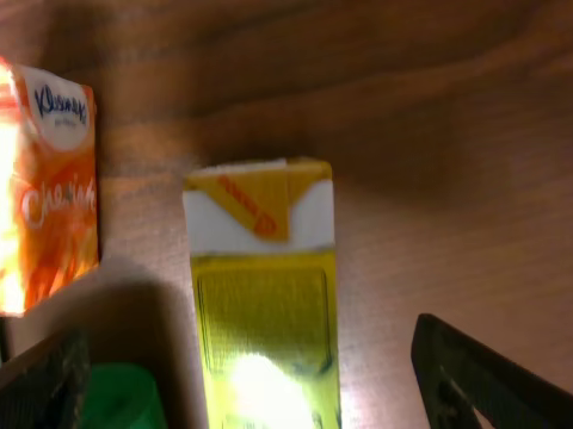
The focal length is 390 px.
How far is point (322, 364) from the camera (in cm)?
10.0
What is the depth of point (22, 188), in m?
0.11
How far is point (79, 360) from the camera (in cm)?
9.4
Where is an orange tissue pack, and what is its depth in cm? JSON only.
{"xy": [18, 179], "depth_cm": 10.9}
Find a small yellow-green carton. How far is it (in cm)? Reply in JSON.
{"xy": [263, 297], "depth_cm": 10.0}
